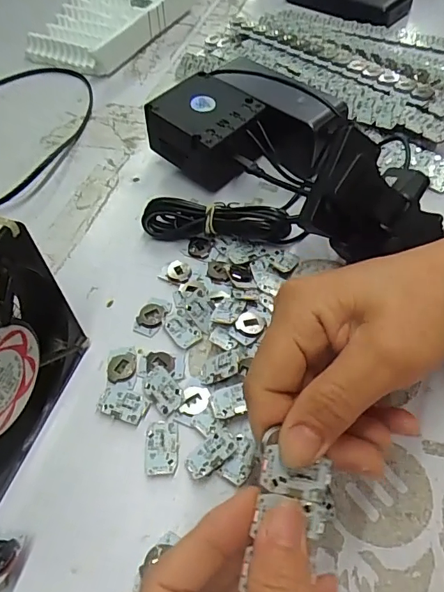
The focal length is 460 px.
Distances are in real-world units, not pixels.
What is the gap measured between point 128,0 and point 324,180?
0.470 metres

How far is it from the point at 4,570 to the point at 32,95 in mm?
466

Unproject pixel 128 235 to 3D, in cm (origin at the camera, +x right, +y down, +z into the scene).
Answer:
(-7.6, -5.0, 37.7)

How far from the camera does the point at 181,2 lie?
613 millimetres

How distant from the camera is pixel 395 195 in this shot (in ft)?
0.934

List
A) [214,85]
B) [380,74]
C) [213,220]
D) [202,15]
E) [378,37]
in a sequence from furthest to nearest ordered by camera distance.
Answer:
[202,15] → [378,37] → [380,74] → [214,85] → [213,220]

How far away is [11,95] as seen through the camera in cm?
51.6

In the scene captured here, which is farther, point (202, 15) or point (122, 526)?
point (202, 15)

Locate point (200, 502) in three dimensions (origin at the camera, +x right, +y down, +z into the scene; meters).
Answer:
(-0.012, 0.111, 0.253)

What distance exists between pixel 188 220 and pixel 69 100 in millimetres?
259

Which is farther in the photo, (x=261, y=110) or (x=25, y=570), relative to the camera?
(x=261, y=110)

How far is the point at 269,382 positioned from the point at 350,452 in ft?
0.149

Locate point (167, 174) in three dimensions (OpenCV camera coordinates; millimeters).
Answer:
(-49, -111, 417)

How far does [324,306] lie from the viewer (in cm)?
19.3

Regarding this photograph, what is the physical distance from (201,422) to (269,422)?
91 mm

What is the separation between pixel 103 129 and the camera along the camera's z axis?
0.468 metres

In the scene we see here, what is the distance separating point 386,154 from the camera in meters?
0.393

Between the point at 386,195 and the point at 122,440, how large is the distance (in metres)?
0.218

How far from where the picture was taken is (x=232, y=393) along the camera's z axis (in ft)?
0.907

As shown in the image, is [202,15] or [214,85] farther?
[202,15]

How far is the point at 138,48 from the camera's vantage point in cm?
56.4

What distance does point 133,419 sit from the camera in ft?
0.911

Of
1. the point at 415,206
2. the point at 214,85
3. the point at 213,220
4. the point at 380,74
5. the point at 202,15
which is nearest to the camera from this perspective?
the point at 415,206
